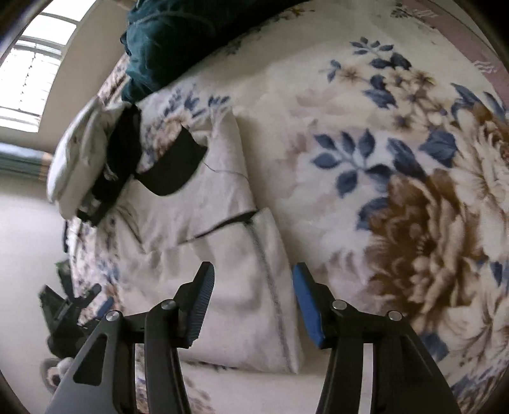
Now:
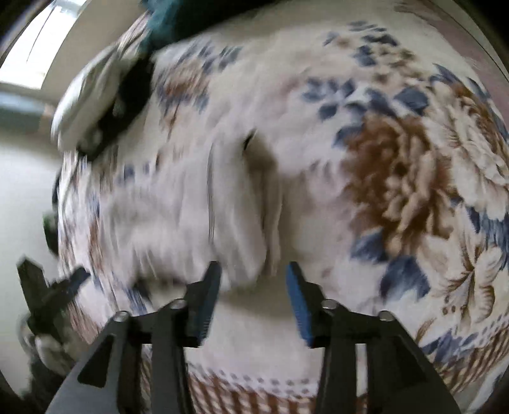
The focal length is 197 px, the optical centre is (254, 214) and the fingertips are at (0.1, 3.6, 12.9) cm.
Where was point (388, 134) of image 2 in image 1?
[417, 204]
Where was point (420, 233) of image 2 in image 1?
[444, 308]
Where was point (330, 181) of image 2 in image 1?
[354, 274]
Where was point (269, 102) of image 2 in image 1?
[275, 173]
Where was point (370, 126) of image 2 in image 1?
[396, 197]
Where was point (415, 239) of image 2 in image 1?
[438, 315]
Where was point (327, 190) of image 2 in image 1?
[351, 284]
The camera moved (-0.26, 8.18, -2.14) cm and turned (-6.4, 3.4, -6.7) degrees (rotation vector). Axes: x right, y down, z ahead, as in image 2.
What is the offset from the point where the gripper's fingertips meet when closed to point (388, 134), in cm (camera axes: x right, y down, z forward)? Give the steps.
In image 1: (417, 204)
Lens distortion: too large to triangulate
Depth by eye ≈ 17.0 cm
Right of the camera ≈ 15.1 cm
Down from the camera ≈ -8.9 cm
Offset = (right, down, depth) − fingertips = (15.1, -8.9, 17.0) − (0.1, 3.6, 12.9) = (15.0, -12.5, 4.1) cm
Is that point where the fingertips would close? no
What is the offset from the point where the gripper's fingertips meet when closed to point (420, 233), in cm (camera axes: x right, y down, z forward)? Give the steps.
In image 1: (444, 308)
Lens distortion: too large to triangulate
Depth by eye ≈ 14.8 cm
Right of the camera ≈ 17.1 cm
Down from the camera ≈ 2.0 cm
Offset = (right, down, depth) − fingertips = (17.1, 2.0, 14.8) − (0.1, 3.6, 12.9) = (17.0, -1.6, 1.9) cm
Is that point where the fingertips would close? no
